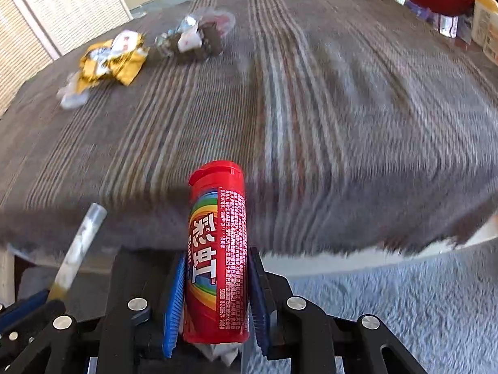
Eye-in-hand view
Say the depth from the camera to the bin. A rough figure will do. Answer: approximately 13 inches
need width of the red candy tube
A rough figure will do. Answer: approximately 1 inch
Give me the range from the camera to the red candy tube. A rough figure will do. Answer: approximately 4 inches
